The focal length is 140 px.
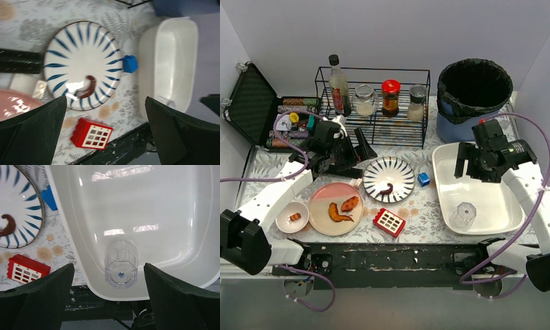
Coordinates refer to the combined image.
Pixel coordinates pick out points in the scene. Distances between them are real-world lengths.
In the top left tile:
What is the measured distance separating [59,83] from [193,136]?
25.8 centimetres

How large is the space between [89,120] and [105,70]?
0.133 metres

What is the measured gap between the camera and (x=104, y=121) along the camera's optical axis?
1.291ft

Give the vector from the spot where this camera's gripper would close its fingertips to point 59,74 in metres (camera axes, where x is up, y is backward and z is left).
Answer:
(0.037, -0.129, 0.096)

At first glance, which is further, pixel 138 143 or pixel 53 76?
pixel 138 143

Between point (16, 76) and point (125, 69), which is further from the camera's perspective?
point (125, 69)

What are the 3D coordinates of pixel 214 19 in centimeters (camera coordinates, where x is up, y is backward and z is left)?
(28.0, -57.7, -46.3)

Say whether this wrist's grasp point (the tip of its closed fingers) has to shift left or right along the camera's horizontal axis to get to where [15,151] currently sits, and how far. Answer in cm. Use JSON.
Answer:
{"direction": "left", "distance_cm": 4.6}

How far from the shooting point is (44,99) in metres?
0.276

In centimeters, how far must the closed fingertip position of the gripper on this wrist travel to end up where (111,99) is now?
25.0

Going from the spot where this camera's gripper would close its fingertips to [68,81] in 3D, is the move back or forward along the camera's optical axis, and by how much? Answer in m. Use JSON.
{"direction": "forward", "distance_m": 0.145}

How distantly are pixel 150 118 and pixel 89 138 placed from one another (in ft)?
0.774

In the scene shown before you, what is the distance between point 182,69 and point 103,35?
0.407 m

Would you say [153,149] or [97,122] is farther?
[153,149]

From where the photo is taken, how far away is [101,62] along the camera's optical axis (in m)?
0.341

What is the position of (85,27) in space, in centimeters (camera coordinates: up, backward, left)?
(12.2, -29.2, 4.8)

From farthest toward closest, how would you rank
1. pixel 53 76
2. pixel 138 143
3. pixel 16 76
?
pixel 138 143 → pixel 53 76 → pixel 16 76

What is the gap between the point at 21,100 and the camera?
0.243 metres

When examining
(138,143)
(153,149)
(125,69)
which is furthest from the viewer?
(153,149)

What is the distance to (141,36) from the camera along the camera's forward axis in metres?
0.423

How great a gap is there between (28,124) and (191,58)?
601 mm

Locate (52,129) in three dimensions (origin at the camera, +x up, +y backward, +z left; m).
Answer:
(-0.039, -0.113, 0.046)

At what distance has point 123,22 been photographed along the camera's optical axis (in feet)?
1.211

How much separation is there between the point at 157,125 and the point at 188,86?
0.537 meters

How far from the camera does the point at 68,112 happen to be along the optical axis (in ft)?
1.038

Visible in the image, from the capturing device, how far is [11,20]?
0.220 m

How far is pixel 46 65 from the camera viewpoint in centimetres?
25.3
